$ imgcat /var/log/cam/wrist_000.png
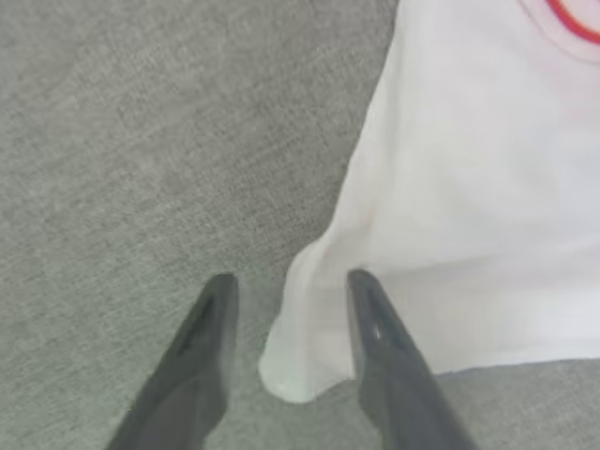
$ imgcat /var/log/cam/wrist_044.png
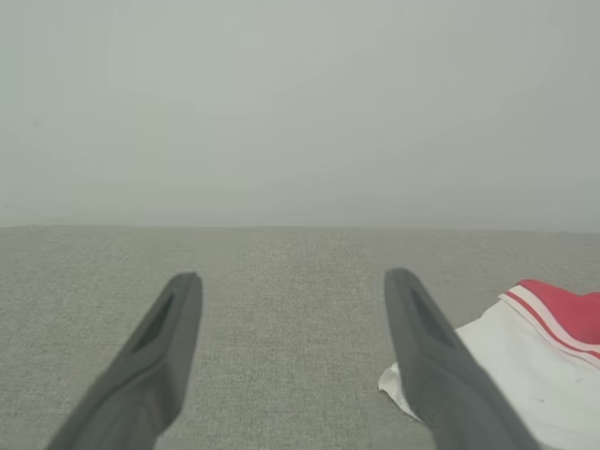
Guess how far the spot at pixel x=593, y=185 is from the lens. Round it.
It's 61 cm away.

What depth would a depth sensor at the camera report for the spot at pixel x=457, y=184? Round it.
61 cm.

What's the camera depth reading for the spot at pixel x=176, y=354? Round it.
The spot at pixel x=176, y=354 sits about 8 cm away.

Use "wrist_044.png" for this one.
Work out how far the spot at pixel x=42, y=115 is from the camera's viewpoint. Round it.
The spot at pixel x=42, y=115 sits about 57 cm away.

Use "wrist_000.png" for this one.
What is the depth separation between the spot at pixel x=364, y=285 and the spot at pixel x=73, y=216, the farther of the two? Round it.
About 3 cm.

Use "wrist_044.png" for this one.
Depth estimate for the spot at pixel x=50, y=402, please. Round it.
Maybe 24 cm.

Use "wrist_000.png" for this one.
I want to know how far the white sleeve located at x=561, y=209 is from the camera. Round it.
It's 11 cm away.

